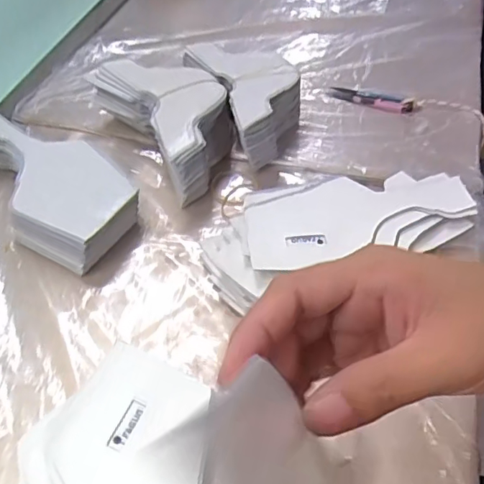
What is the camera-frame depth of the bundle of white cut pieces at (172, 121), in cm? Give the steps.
Edge pixels: (102, 63), (206, 192)
True size across the view ≈ 17.5 cm
Size in pixels = √((206 - 102)² + (192 - 63)²) = 166 px
Focal length ≈ 520 px
Distance = focal length × true size / size in pixels = 520 × 17.5 / 166 = 54.8 cm
